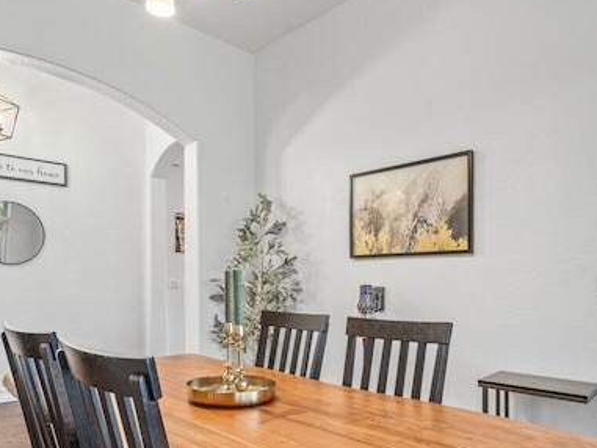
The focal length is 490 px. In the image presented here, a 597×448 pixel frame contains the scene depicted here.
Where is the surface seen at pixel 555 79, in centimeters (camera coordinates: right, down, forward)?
(137, -76, 269)

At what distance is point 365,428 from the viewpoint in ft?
4.30

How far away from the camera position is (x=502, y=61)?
292cm

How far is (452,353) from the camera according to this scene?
9.81 feet

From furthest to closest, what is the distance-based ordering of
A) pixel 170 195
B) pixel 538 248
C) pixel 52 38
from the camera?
pixel 170 195 → pixel 52 38 → pixel 538 248

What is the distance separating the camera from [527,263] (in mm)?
2704

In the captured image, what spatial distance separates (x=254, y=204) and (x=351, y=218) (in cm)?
114

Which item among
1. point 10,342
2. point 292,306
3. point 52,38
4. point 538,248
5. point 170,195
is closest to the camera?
point 10,342

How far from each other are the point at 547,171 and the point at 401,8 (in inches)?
61.3

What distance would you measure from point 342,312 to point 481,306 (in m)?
1.11

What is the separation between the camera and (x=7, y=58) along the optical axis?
3.20 meters

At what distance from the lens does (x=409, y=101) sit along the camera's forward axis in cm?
336

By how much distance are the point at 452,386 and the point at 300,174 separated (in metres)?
2.02

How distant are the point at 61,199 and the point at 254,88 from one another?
2213 millimetres

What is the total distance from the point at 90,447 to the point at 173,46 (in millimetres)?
3482

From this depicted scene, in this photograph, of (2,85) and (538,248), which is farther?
(2,85)

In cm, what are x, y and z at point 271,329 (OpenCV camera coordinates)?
(-14, 57, 258)

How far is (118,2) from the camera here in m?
3.68

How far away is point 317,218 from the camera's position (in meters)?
3.92

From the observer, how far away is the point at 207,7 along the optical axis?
3.86 meters

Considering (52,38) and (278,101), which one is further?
(278,101)

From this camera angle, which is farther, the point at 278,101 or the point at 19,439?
the point at 278,101

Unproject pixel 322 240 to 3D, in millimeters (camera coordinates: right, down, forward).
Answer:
(186, 139, 3867)
